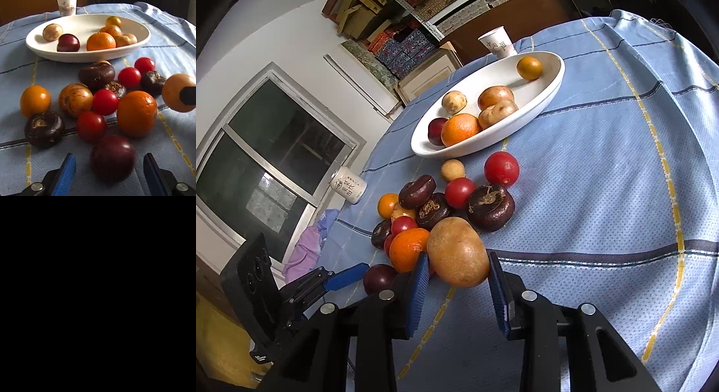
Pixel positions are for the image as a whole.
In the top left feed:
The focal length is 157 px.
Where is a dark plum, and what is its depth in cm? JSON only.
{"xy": [112, 158], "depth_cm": 11.2}
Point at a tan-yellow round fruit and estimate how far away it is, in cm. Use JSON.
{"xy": [175, 92], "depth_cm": 15.4}
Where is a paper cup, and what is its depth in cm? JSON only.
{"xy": [66, 5], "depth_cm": 41.2}
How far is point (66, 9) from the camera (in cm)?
42.5
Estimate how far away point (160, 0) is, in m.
1.118
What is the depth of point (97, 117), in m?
0.151
